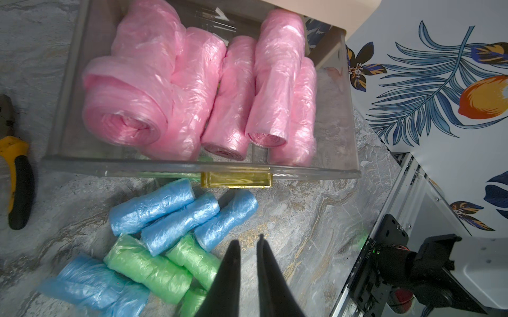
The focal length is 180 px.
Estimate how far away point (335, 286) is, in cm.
33.1
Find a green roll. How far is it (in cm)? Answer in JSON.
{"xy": [166, 279], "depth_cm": 22.4}
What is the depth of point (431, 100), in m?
0.41
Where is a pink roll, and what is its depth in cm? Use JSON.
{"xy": [281, 43], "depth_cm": 13.6}
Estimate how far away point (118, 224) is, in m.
0.22
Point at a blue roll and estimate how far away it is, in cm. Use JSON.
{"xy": [131, 216], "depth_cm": 22.5}
